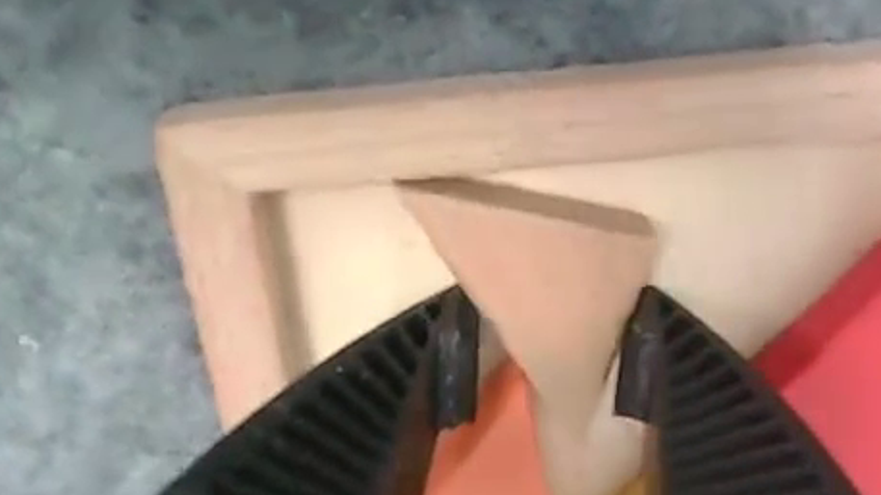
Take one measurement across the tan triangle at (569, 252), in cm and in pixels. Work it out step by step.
Real size ≈ 2.3 cm
Edge pixels: (482, 312), (631, 211)
Size in pixels = √((631 - 482)² + (312 - 211)²) = 180 px
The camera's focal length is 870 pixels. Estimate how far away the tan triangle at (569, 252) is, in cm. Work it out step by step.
Distance from the camera = focal length × real size / size in pixels = 870 × 2.3 / 180 = 11.1 cm
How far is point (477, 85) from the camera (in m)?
0.104
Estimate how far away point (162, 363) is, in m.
0.119
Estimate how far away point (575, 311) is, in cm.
11.5
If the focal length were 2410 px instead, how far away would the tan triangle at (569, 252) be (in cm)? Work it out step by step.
Distance from the camera = focal length × real size / size in pixels = 2410 × 2.3 / 180 = 30.8 cm
